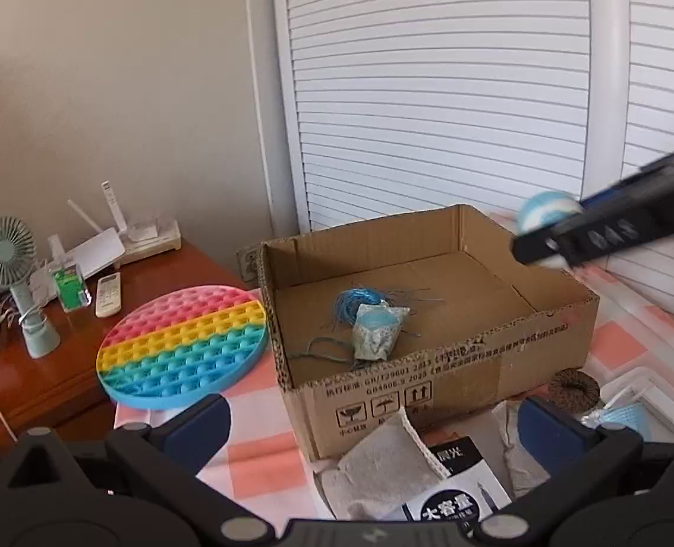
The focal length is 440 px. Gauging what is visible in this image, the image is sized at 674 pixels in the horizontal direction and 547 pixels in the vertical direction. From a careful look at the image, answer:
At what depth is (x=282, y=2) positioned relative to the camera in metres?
0.883

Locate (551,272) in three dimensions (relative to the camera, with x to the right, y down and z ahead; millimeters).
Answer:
(195, -2, 373)

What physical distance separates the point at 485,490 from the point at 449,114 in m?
0.596

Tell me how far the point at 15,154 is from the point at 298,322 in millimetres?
713

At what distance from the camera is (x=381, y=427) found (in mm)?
290

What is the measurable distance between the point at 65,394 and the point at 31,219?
0.453 m

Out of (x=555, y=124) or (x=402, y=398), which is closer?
(x=402, y=398)

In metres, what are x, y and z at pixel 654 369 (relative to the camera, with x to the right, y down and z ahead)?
(0.292, 0.087, 0.327)

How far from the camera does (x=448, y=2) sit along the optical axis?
0.581 meters

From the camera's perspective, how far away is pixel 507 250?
1.469 feet

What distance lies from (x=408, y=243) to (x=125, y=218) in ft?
2.191

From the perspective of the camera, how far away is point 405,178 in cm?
81.6

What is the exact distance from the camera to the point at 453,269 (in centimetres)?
50.9

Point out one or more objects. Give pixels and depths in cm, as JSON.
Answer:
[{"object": "checked tablecloth", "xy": [255, 459], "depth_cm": 31.5}, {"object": "wooden nightstand", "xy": [53, 376], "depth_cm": 51.5}, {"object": "small pale sachet", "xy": [377, 338], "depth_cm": 36.4}, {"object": "small fan", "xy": [8, 258], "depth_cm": 51.3}, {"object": "printed packet", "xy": [454, 504], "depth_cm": 24.0}, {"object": "rainbow bubble mat", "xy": [183, 347], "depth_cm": 43.4}]

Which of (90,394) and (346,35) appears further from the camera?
(346,35)

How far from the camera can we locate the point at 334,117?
90.9 centimetres

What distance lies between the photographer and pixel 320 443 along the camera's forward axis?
0.967ft

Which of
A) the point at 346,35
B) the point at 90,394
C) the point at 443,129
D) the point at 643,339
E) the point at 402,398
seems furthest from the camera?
the point at 346,35
